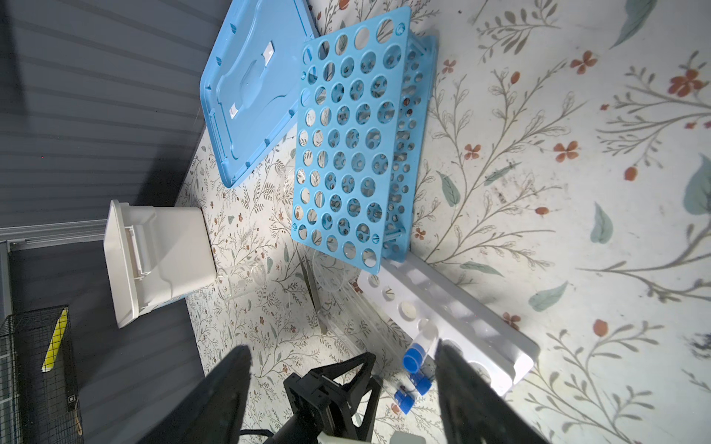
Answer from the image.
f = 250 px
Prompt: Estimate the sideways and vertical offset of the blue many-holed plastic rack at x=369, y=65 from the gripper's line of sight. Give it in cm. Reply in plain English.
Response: It needs 2.7 cm to the right and 10.0 cm up.

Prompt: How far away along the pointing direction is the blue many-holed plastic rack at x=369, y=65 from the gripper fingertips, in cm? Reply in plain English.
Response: 19.4 cm or so.

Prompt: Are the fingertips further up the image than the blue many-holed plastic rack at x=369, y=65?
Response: No.

